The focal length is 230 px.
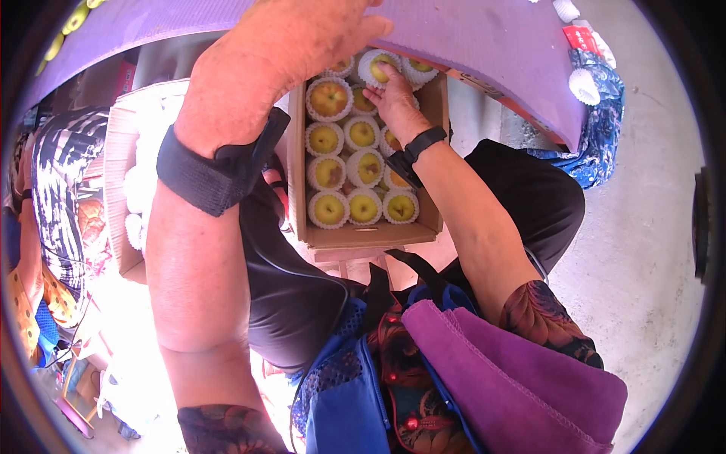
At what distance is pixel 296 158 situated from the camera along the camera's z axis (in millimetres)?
368

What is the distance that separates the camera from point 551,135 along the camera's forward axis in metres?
0.290

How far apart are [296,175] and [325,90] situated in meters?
0.160

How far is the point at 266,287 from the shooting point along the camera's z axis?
20.4cm

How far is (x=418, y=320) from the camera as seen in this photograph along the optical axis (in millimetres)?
188

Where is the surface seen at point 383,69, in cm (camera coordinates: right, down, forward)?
(4.6, -26.3, 32.6)

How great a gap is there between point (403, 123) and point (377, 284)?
0.239 meters

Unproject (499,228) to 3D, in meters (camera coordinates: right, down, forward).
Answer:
(0.172, 0.005, 0.240)

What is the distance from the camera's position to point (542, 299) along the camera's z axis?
0.154 meters

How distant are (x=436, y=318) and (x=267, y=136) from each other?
7.97 inches

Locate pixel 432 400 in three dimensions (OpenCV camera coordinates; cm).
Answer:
(6.2, 14.3, 14.1)

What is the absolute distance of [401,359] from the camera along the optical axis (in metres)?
0.203

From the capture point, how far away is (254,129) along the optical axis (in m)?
0.093

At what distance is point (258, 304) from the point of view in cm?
20.2

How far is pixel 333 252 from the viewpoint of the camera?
0.660 m

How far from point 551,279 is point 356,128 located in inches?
25.58

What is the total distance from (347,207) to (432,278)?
0.225 meters

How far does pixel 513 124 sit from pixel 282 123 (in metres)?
0.837
